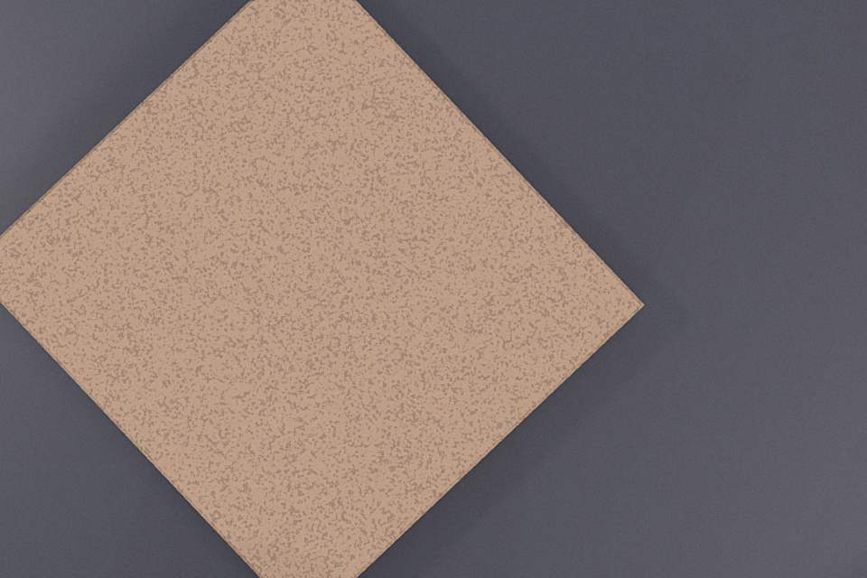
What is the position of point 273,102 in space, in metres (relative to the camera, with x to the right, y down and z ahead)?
(-0.037, -0.043, 0.440)

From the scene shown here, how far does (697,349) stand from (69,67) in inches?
6.61

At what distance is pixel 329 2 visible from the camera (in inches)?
17.33

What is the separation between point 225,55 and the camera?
0.440 m

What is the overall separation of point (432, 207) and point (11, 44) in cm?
11.3

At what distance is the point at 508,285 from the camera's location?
43.9 cm

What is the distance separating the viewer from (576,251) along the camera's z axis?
43.9 centimetres

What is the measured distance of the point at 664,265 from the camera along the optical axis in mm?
462

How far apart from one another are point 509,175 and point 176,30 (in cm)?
9.1

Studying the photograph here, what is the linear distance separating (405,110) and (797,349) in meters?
0.113

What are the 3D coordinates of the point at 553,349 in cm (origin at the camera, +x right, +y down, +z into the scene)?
(2.8, 1.4, 43.9)

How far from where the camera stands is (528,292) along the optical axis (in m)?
0.439

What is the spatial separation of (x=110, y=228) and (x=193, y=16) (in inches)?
2.35

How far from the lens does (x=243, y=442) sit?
439 mm

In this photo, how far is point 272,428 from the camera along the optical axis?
0.439 metres

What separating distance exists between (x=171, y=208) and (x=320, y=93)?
0.143 ft

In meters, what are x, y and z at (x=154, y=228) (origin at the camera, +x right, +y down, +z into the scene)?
(-0.065, -0.014, 0.439)

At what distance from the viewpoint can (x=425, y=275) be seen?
0.439m
